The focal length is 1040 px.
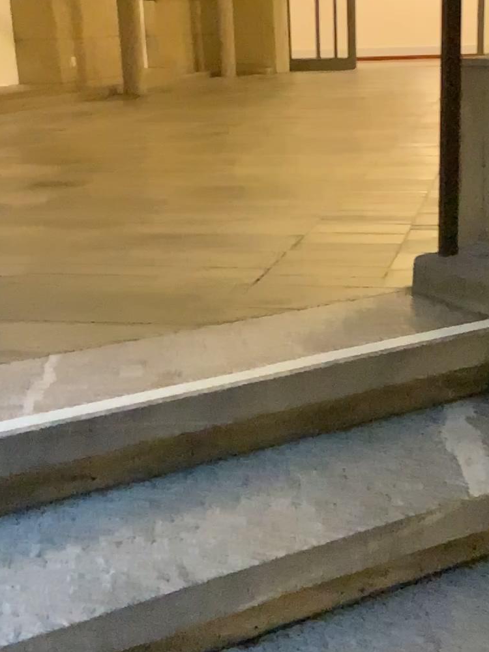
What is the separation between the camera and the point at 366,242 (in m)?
2.82

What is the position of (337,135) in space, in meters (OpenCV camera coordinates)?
(0.44, -0.91, 4.93)

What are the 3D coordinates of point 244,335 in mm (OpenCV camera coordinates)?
(0, 19, 2071)

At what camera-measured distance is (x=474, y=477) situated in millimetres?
1759

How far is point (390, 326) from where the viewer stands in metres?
2.09

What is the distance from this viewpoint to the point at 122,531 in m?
1.63

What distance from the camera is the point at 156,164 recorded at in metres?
4.43

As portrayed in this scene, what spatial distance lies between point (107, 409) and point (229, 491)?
0.80 feet

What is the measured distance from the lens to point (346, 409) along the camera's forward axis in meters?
1.96

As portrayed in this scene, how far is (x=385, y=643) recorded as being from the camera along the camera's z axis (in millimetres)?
1558

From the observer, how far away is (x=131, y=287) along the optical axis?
2.49 m

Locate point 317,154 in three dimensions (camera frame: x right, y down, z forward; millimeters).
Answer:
(311, -728, 4428)

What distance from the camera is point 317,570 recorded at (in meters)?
1.59
